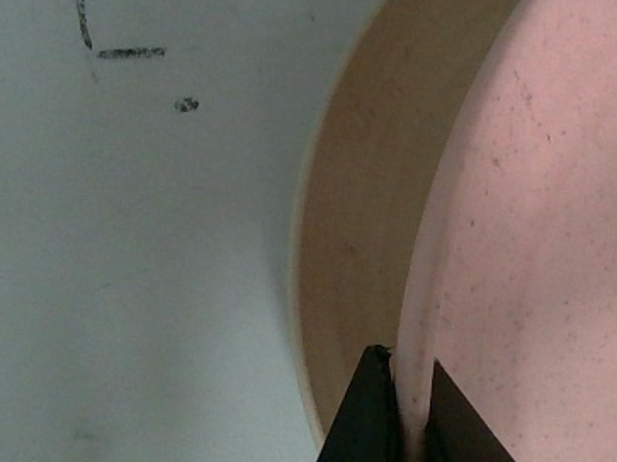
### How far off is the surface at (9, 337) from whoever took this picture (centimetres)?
16.1cm

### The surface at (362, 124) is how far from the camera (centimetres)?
17.0cm

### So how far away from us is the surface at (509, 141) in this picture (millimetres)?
119mm

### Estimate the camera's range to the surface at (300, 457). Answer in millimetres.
176mm

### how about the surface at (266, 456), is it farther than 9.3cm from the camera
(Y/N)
Y

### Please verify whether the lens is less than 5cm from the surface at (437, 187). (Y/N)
N

